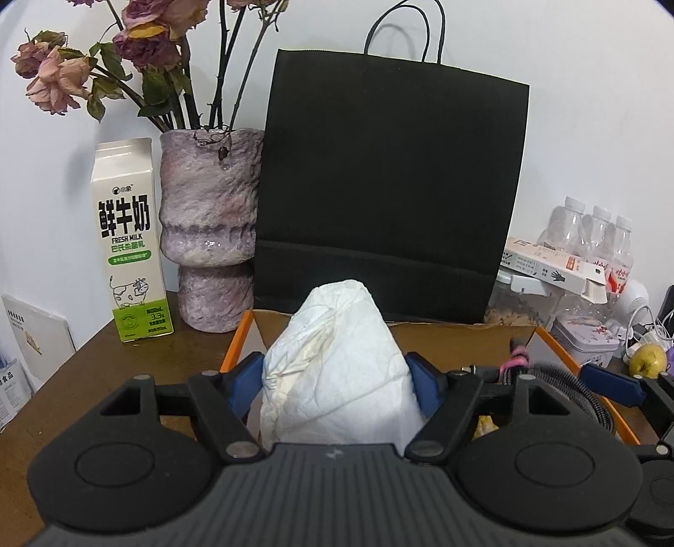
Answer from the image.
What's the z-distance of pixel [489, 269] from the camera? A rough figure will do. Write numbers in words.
Twenty-nine centimetres.

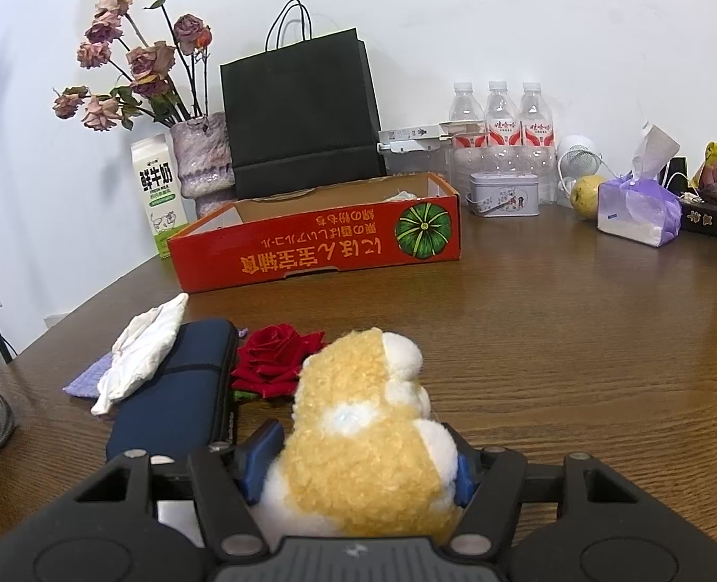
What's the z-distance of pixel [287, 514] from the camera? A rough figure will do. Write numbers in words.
Nine centimetres.

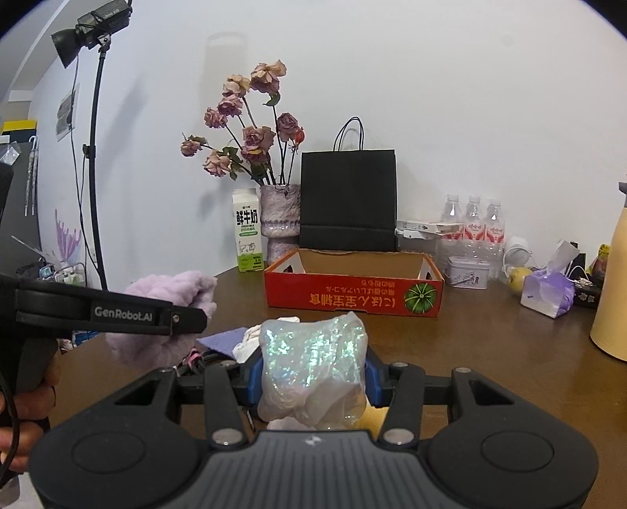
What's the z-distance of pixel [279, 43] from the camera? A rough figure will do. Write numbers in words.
Seventy-two centimetres.

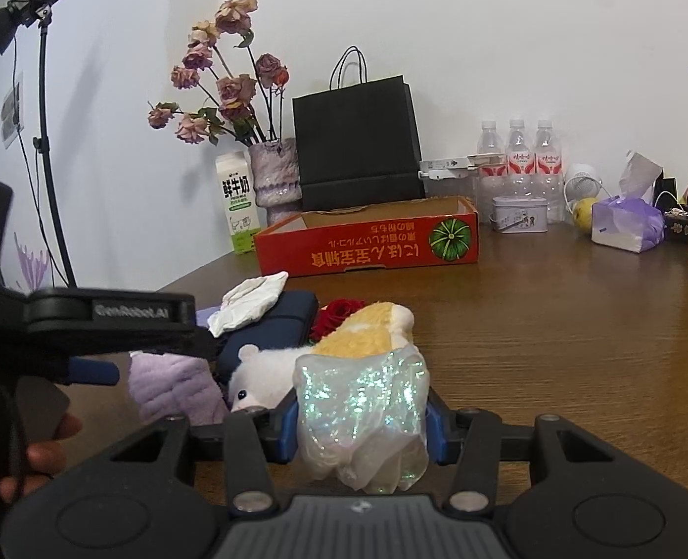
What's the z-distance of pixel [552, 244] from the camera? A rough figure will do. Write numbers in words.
Fifty-three centimetres.

